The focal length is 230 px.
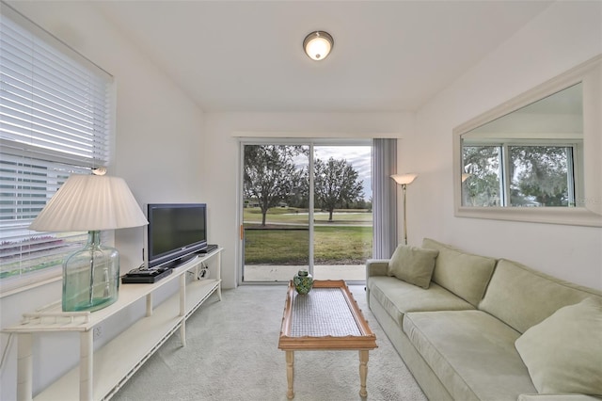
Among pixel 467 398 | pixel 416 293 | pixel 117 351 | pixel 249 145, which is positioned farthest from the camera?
pixel 249 145

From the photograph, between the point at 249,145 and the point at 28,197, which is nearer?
the point at 28,197

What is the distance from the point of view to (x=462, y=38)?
196cm

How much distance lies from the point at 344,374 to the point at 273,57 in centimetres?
277

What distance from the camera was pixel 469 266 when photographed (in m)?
1.98

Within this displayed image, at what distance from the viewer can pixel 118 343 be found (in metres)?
1.66

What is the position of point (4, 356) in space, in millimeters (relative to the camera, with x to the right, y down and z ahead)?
(-1456, 764, 1130)

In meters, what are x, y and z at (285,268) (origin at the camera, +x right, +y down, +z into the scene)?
(-0.25, 1.08, 3.64)

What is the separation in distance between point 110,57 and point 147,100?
1.43 feet

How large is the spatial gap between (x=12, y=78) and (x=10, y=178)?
0.52m

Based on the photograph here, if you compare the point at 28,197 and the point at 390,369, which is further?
the point at 390,369

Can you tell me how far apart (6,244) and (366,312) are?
9.45 ft

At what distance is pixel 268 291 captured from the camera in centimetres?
330

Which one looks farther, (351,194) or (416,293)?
(351,194)

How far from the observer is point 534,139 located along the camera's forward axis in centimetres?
173

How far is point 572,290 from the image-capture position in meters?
1.33

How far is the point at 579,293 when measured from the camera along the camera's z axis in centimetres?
130

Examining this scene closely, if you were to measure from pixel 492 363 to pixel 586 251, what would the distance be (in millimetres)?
1005

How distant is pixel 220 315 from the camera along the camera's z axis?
256 cm

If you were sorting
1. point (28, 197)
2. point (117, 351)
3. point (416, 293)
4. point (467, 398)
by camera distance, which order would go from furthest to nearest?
point (416, 293), point (117, 351), point (28, 197), point (467, 398)

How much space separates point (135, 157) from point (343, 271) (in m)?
3.10

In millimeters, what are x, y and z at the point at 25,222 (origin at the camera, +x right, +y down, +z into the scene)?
(-1501, 121, 1257)

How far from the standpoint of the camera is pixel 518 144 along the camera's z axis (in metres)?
1.86
